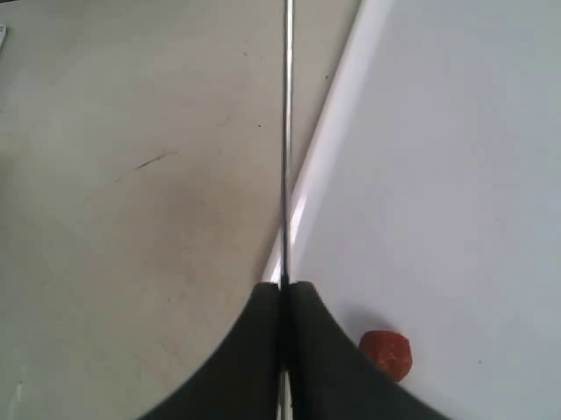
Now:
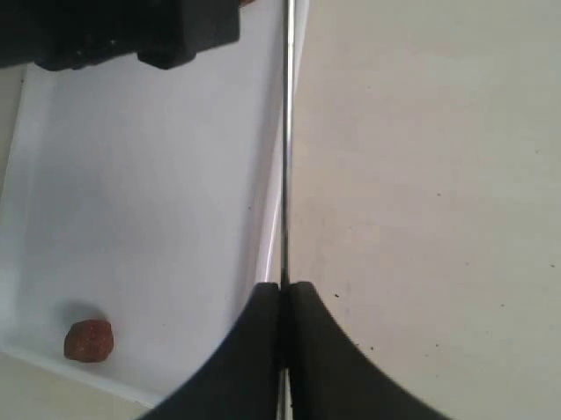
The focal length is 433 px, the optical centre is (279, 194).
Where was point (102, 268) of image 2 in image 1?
[401, 277]
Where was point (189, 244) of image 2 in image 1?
[532, 273]
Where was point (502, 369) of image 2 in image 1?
out of view
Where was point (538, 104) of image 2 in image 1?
out of view
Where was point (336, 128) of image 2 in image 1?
out of view
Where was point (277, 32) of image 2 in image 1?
out of view
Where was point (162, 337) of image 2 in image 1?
[477, 377]
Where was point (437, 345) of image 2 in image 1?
out of view
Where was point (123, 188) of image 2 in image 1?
[440, 195]
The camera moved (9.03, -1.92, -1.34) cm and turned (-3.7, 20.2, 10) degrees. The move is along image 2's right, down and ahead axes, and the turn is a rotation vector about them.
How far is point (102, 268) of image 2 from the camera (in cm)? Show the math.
In image 1: (401, 277)
Lens distortion: small
With the camera's turn undone = (401, 277) rotated by (3.7, -20.2, -10) degrees = (255, 237)
Parallax in x = 255 - 102 = 153 px
Pixels from centre = 255 - 279 = -24 px
Depth = (focal length · move right - pixels from centre · move ahead) / parallax = (433 · 9.03 - (-24) · (-1.34)) / 153 = (3909.99 - 32.16) / 153 = 3877.83 / 153 = 25.3 cm
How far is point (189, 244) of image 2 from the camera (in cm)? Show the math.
In image 1: (532, 273)
Lens distortion: small
With the camera's turn undone = (532, 273) rotated by (3.7, -20.2, -10) degrees = (362, 209)
Parallax in x = 362 - 189 = 173 px
Pixels from centre = 362 - 279 = 83 px
Depth = (focal length · move right - pixels from centre · move ahead) / parallax = (433 · 9.03 - 83 · (-1.34)) / 173 = (3909.99 - (-111.22)) / 173 = 4021.21 / 173 = 23.2 cm
